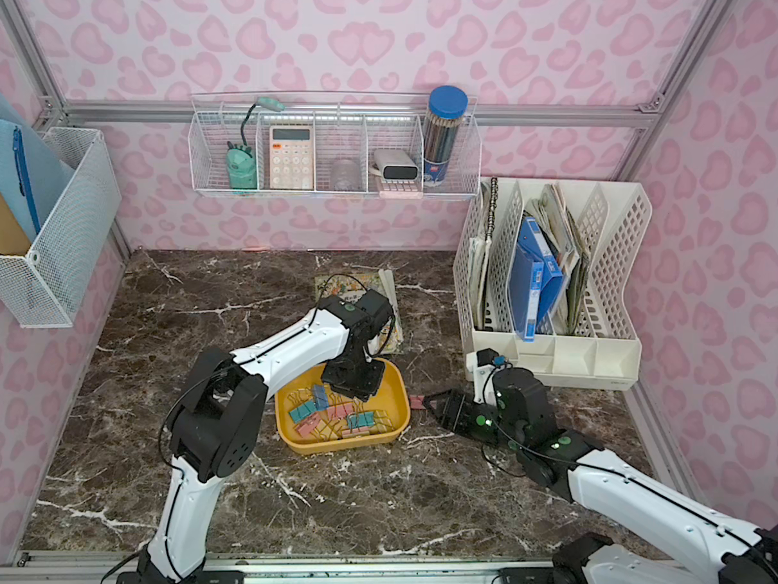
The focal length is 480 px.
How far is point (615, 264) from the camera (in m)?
1.048
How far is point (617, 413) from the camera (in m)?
0.944
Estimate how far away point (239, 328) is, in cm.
108.1
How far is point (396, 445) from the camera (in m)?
0.907
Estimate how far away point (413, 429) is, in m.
0.927
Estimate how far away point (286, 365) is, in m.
0.584
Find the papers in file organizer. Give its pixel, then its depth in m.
(549, 213), 0.968 m
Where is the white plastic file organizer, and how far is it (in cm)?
(543, 283), 88.5 cm
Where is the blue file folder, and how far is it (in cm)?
(535, 282), 88.3 cm
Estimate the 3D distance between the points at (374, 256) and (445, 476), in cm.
56.0
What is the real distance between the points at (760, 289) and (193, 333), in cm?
105.0
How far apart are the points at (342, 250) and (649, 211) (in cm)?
66.4
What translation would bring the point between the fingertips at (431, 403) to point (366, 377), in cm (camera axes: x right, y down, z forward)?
-11.7, -5.1, -2.3
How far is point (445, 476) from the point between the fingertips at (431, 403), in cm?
14.2
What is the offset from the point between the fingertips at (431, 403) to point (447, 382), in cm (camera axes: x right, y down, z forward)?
6.3, -1.1, 14.2
